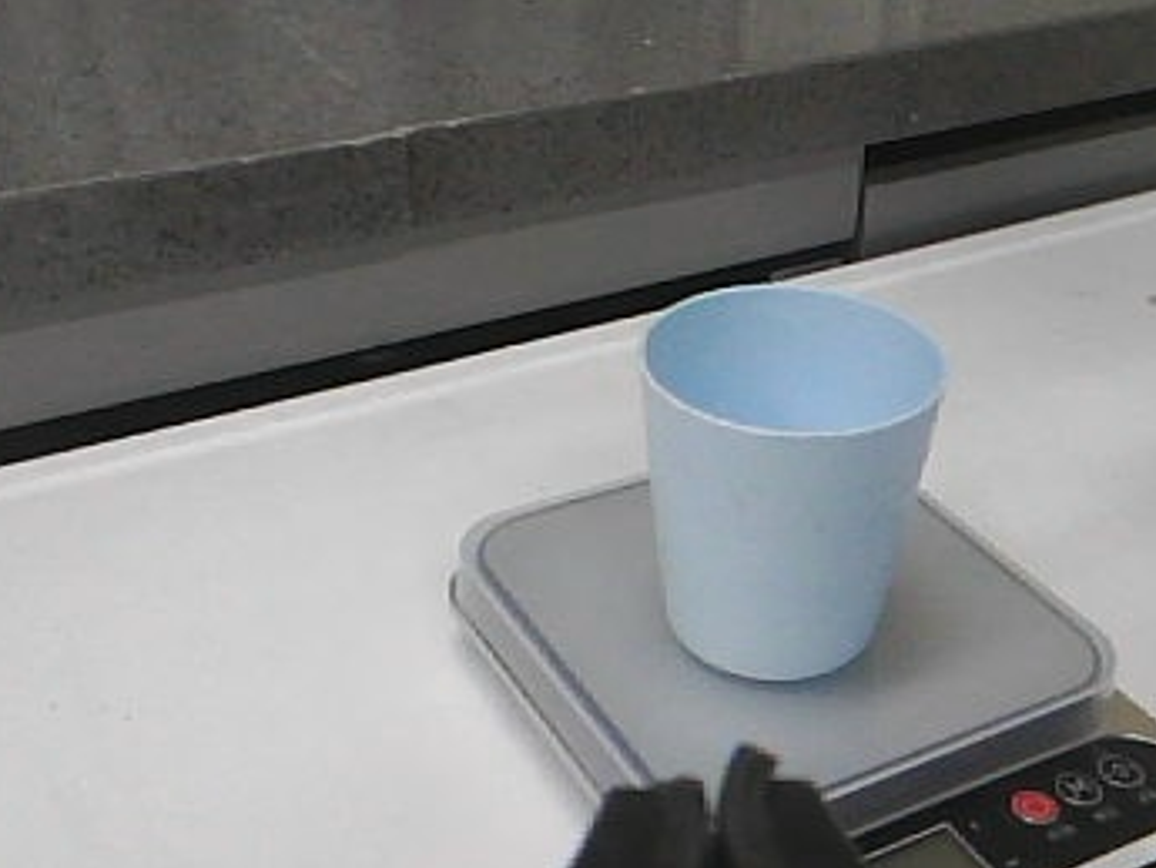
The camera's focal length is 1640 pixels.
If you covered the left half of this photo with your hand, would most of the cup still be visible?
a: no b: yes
b: yes
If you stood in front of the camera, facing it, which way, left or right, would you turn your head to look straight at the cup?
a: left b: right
a: left
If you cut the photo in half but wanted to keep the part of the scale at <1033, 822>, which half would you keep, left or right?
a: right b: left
a: right
